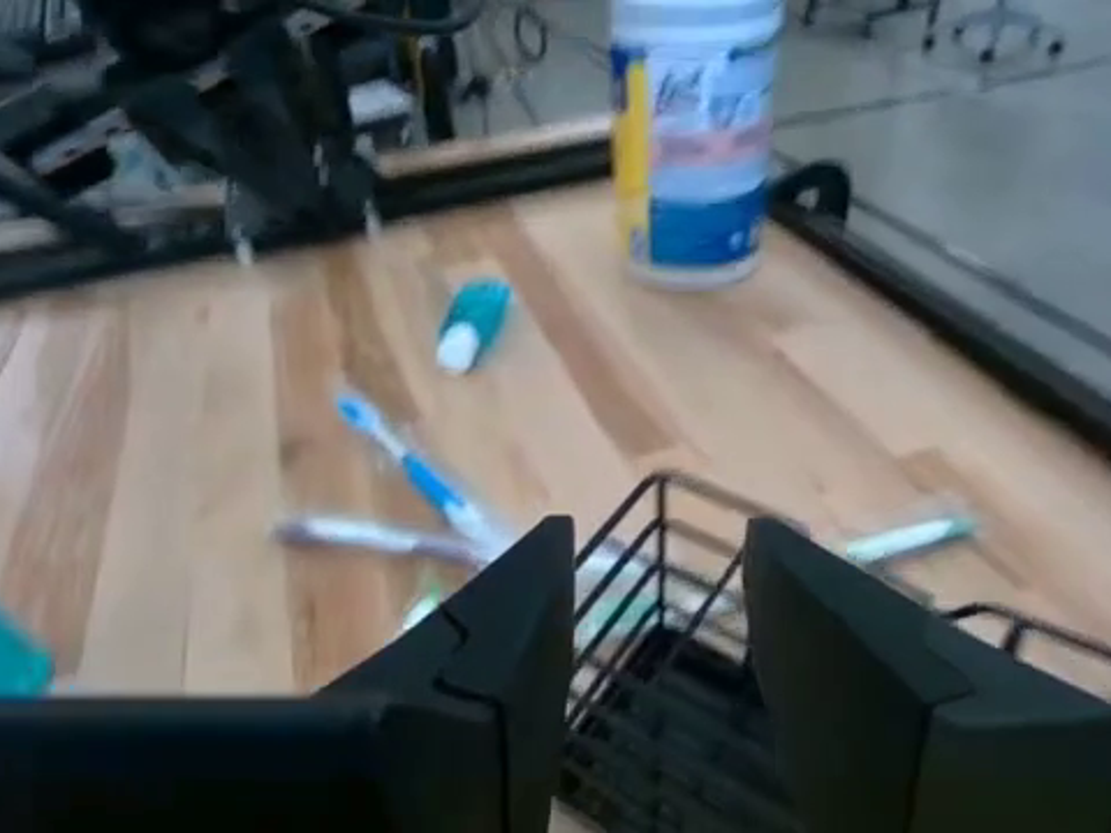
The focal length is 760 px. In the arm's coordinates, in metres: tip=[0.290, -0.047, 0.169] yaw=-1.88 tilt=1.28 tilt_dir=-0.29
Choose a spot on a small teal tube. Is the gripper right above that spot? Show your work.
Small teal tube: pixel (473, 322)
Going straight down, the gripper lands: below the picture
Offset right in the picture ≈ -0.097 m
Offset up in the picture ≈ 0.356 m
Picture right, in the arm's axes = (cos(yaw), sin(yaw)) = (cos(-1.88), sin(-1.88)) = (-0.304, -0.953)
Picture up, in the arm's axes = (-sin(yaw), cos(yaw)) = (0.953, -0.304)
Move = offset right * picture right + offset up * picture up = -0.097 * (-0.304, -0.953) + 0.356 * (0.953, -0.304) = (0.369, -0.016) m
Target = tip + move = (0.290, -0.047) + (0.369, -0.016) = (0.659, -0.063) m
Distance to move = sqrt(0.369^2 + (-0.016)^2) = 0.369 m
Lined up (within 0.02 m)? 0.369 >= 0.02, so no
